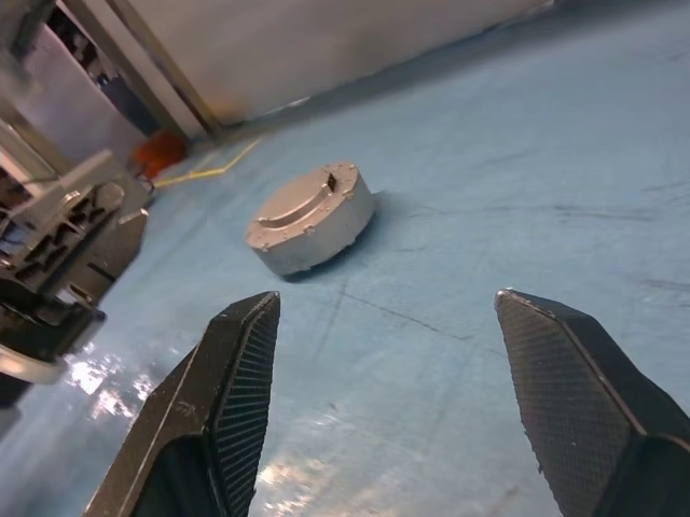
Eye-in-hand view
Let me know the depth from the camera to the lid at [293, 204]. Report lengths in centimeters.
28.6 centimeters
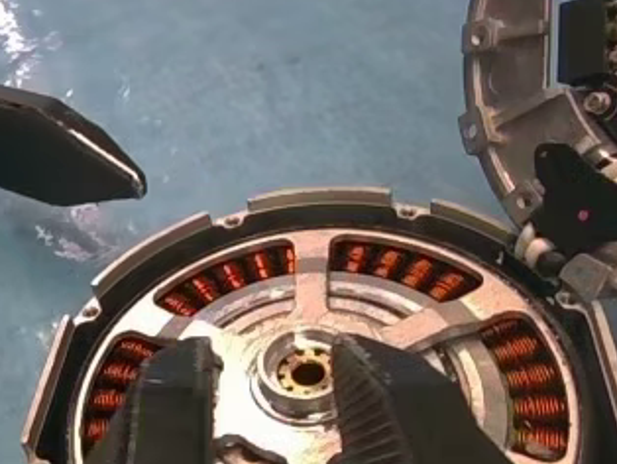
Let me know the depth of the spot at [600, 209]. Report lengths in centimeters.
13.4 centimeters
